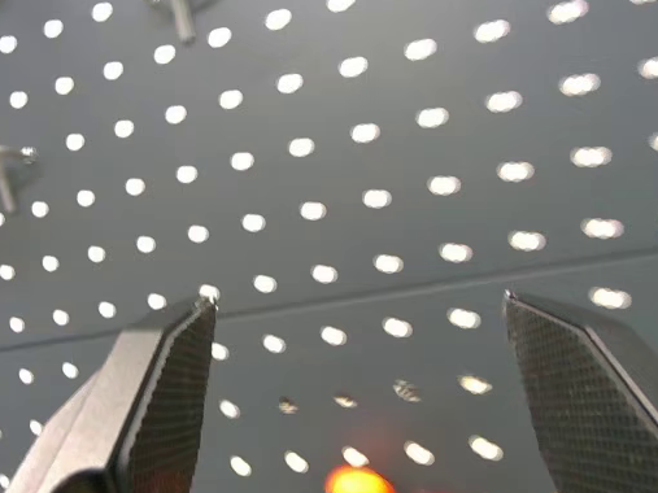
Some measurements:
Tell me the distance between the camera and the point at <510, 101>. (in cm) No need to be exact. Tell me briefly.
The depth is 17 centimeters.

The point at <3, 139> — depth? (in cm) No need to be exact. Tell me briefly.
About 21 centimeters from the camera.

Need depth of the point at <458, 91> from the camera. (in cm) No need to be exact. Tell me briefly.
Depth: 17 centimeters.

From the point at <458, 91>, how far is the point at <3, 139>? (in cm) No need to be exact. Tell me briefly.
About 18 centimeters, straight-line.

